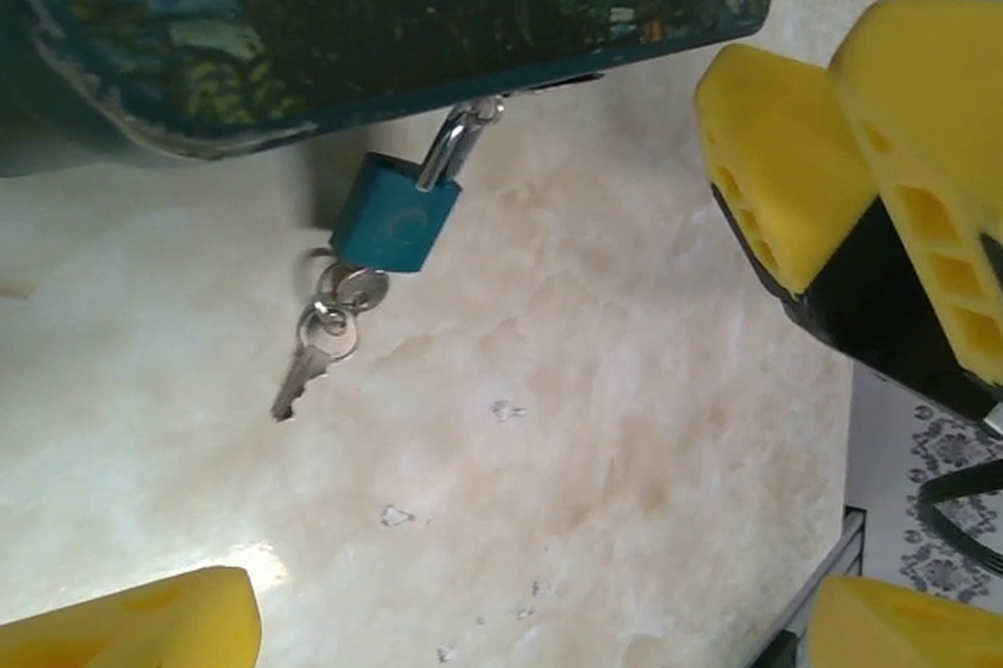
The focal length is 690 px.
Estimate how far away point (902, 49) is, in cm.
10.0
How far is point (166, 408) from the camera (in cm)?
14.1
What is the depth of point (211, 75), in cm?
6.9
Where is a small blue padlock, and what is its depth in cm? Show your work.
Position in the image: (398, 206)
Edge pixels: (369, 154), (458, 198)
Apparent size = √((458 − 369)² + (198 − 154)²) = 99 px
Real size ≈ 2.2 cm
Distance = focal length × real size / apparent size = 690 × 2.2 / 99 = 15.3 cm
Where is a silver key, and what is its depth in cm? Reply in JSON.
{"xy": [325, 332], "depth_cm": 16.9}
